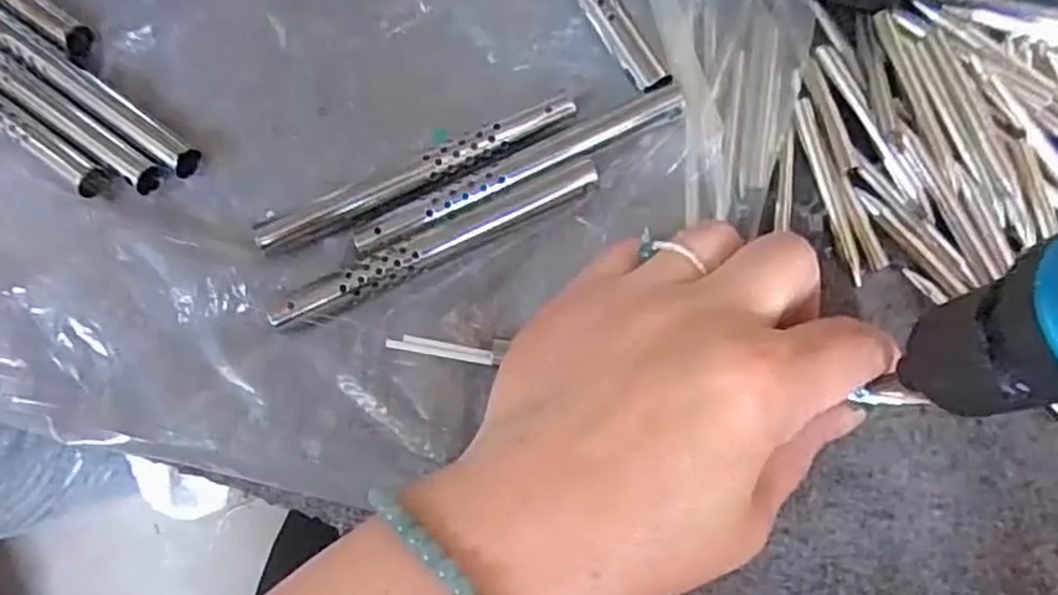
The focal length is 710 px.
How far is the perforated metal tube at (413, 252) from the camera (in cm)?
21.9
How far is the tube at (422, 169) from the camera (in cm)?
22.8
